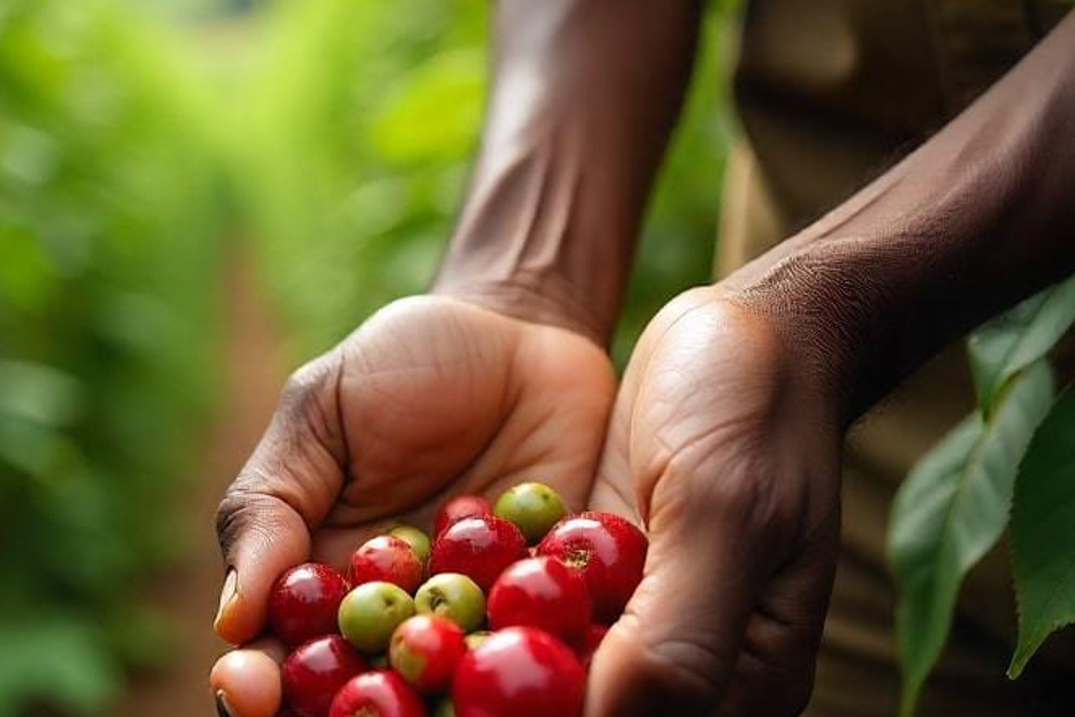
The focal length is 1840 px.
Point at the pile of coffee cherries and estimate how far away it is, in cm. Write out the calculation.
Location: (457, 630)
Edge pixels: (284, 690), (643, 564)
Size in pixels = √((643 - 284)² + (690 - 564)²) = 380 px
Actual size ≈ 8.5 cm
Depth = focal length × actual size / size in pixels = 1840 × 8.5 / 380 = 41.2 cm
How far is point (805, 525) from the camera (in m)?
0.356
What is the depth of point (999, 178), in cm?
37.2
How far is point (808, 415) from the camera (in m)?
0.362
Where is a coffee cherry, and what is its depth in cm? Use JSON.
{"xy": [518, 696], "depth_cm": 37.2}
